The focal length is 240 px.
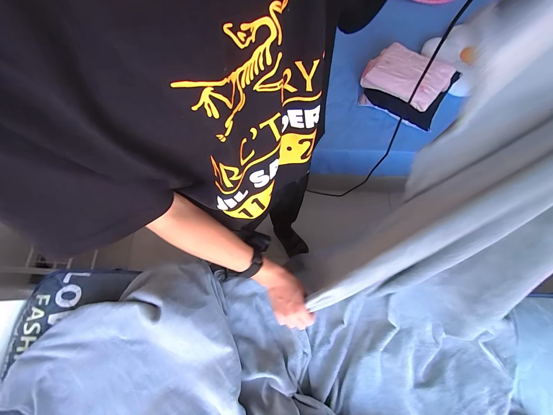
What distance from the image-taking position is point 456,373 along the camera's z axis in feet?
2.04

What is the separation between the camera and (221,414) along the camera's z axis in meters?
0.58

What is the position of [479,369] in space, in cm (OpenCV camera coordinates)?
(52.0, 41.6, 62.0)

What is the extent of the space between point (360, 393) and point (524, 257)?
0.49 meters

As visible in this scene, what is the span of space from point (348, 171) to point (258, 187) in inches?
36.82

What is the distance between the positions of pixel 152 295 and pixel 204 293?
147 mm

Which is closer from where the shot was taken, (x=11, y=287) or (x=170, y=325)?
(x=170, y=325)

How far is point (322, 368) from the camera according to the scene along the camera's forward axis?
63.4 cm

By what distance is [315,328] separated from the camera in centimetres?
66.6

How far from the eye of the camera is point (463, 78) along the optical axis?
1084 mm

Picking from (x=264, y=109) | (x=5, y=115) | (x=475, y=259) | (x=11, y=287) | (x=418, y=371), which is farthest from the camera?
(x=11, y=287)

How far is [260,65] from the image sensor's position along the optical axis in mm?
213

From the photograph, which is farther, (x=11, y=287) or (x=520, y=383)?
(x=11, y=287)

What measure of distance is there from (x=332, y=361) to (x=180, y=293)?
449 mm

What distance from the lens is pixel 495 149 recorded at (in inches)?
11.86

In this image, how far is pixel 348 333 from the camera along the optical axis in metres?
0.64

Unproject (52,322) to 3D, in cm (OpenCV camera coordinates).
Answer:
(-64.3, 33.0, 69.5)

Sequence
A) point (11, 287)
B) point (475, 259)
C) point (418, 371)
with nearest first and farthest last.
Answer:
point (475, 259) < point (418, 371) < point (11, 287)

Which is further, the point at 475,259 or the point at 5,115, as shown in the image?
the point at 475,259

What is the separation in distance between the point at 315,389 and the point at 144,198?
2.073 feet

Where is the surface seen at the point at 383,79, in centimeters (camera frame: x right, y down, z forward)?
(48.2, -57.5, 108.6)

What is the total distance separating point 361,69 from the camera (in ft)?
4.04

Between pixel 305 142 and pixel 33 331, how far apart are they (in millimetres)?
917
